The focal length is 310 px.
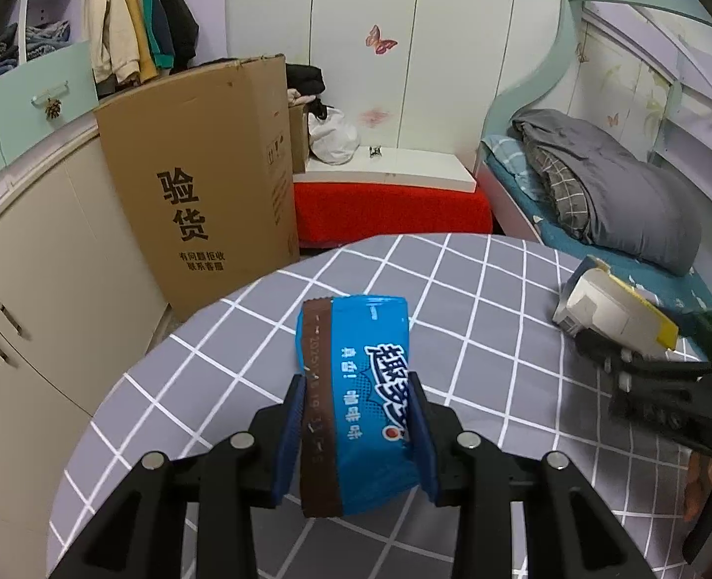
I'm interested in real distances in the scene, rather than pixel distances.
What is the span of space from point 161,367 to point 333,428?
0.113 meters

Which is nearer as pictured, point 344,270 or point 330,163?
point 344,270

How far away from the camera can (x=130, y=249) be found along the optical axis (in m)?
0.736

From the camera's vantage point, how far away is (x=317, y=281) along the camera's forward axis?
0.193 m

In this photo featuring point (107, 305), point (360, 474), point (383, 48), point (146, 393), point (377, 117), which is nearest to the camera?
point (360, 474)

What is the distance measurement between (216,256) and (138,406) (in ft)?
2.447

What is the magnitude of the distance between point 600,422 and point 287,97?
3.460 feet

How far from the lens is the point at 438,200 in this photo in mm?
1062

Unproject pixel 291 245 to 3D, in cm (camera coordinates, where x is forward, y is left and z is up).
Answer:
(98.1, 21.3, 14.5)

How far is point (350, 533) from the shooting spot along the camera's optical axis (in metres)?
0.094

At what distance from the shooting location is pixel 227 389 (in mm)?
138

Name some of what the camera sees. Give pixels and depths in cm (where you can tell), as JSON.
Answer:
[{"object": "round table", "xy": [474, 292], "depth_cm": 19.3}, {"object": "rumpled grey blanket", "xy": [613, 188]}, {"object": "red bench", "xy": [390, 212], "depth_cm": 110.9}, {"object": "tall cardboard box", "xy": [202, 183], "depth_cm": 63.4}]

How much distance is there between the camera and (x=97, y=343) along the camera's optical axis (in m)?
0.597

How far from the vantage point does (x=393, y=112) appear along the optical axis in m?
1.140

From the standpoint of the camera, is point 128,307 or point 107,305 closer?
point 107,305

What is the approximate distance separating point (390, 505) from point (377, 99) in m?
1.341

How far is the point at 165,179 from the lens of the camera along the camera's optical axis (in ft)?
2.009

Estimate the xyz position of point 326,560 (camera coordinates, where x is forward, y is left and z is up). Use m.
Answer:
(0.085, 0.012, -0.108)
